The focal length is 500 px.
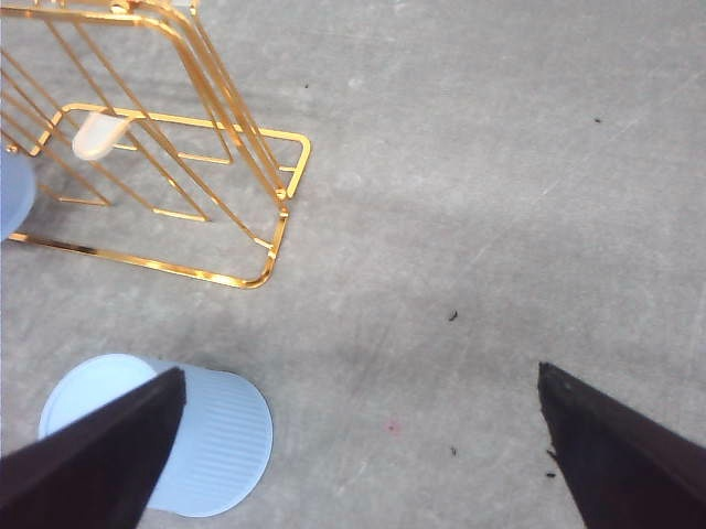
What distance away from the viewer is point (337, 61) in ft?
1.37

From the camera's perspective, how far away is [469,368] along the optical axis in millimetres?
304

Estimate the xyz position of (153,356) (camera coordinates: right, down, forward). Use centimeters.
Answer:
(-13.8, 6.2, 33.2)

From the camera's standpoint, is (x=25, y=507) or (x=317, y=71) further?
(x=317, y=71)

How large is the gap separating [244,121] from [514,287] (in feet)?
0.63

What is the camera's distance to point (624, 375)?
0.957 ft

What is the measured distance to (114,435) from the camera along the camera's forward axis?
8.8cm

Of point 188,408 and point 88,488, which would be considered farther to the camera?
point 188,408

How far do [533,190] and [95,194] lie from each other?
1.086 feet

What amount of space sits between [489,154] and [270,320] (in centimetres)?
19.5

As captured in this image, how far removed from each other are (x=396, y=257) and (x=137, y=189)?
8.33 inches

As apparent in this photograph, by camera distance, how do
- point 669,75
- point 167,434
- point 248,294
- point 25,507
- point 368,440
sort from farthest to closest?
point 669,75 → point 248,294 → point 368,440 → point 167,434 → point 25,507

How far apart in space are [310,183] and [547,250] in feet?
0.57

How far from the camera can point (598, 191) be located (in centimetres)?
34.1

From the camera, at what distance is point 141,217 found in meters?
0.38

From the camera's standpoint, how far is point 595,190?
1.121 ft

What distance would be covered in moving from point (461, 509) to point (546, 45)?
343mm

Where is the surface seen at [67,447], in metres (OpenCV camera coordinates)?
(-0.046, 0.029, 0.078)

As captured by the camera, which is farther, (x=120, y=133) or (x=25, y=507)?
(x=120, y=133)

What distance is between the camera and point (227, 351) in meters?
0.33

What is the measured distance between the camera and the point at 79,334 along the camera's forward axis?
0.34m

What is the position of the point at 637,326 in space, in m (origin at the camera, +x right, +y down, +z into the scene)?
(0.165, 0.038, 0.302)

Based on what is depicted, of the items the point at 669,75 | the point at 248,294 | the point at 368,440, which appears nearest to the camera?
the point at 368,440
